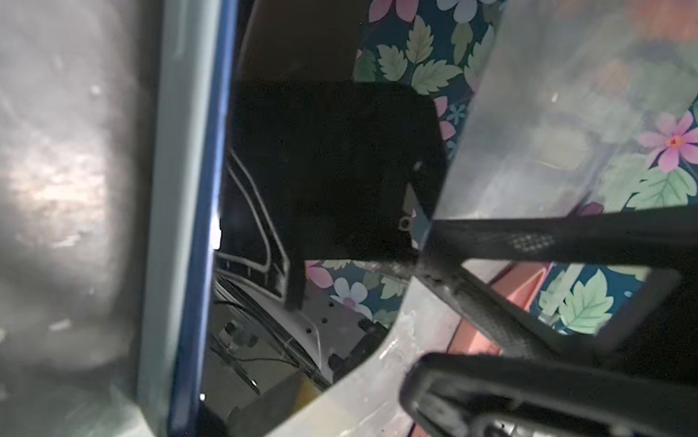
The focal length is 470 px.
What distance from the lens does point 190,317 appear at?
75mm

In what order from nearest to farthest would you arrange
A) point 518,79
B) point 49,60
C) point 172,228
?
point 49,60 → point 172,228 → point 518,79

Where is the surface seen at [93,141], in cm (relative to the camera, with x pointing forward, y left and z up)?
(5.5, 3.4, 1.0)

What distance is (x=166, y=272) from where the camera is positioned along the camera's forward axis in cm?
7.2

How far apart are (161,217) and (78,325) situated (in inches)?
0.88

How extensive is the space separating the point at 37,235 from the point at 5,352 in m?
0.02

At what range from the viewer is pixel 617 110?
32.9 cm

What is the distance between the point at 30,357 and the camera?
0.206ft

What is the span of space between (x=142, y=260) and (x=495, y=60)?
11.9 centimetres

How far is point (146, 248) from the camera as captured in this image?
2.87 inches

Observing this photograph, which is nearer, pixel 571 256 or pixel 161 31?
pixel 161 31

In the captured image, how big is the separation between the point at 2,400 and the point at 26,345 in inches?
0.41

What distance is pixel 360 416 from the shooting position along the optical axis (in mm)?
237

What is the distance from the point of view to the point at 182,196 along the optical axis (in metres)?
0.07

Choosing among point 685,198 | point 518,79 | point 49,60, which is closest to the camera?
point 49,60

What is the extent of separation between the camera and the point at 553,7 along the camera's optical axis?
167 mm

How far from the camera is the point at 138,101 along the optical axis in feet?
0.19

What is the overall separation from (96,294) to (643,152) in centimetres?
55.4

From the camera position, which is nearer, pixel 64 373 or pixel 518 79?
pixel 64 373

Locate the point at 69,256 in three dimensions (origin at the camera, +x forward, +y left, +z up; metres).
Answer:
(0.061, 0.041, -0.006)

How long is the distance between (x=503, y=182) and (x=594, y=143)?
13.3cm

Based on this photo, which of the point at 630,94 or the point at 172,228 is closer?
the point at 172,228

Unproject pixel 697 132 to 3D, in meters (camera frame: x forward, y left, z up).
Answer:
(0.653, -0.355, 0.090)
